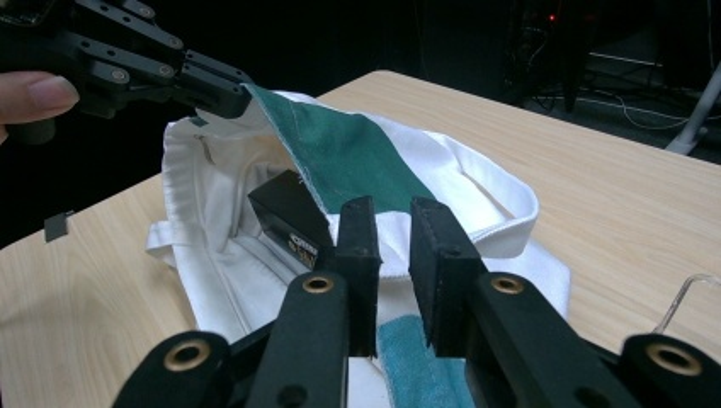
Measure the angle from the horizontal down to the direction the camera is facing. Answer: Approximately 41°.
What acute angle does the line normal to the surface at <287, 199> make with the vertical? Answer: Approximately 1°.
